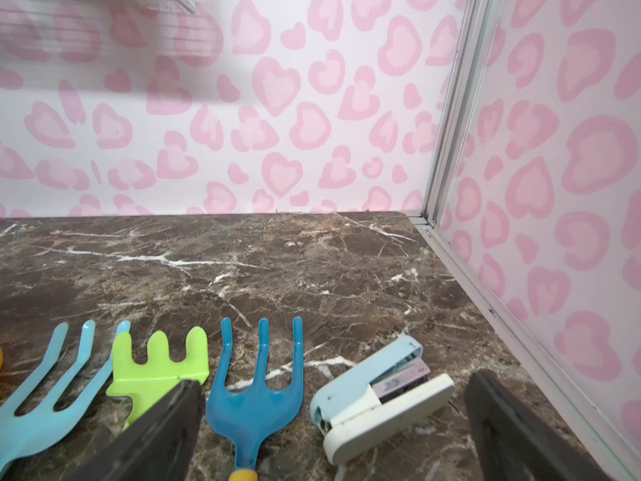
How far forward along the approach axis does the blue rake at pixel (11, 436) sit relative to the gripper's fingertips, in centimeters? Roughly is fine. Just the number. 4
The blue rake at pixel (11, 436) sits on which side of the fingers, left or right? left
